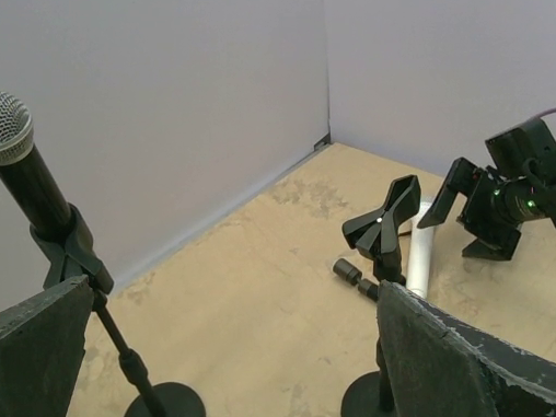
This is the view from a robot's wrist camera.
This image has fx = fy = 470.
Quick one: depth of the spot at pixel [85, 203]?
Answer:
741 mm.
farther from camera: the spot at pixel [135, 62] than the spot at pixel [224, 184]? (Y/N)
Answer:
N.
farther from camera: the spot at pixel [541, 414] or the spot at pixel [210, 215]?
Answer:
The spot at pixel [210, 215].
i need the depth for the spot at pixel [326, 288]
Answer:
755 mm.
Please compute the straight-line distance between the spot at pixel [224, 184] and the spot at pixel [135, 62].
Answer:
316 mm.
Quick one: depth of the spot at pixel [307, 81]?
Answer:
1018 mm.
